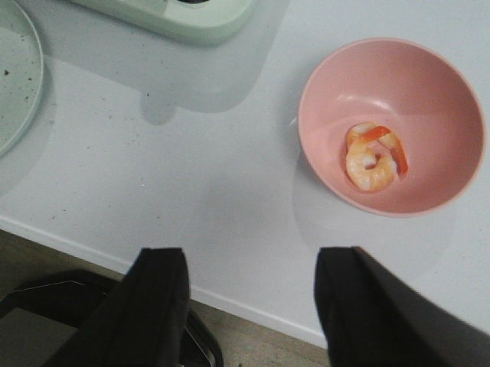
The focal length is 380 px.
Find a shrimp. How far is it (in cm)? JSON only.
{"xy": [370, 177], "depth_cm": 30.1}
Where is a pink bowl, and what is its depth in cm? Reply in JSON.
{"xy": [388, 82], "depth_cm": 30.7}
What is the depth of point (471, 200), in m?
0.322
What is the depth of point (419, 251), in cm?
30.9
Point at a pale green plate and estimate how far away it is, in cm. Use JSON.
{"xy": [21, 53], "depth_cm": 32.2}
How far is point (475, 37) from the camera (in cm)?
35.9
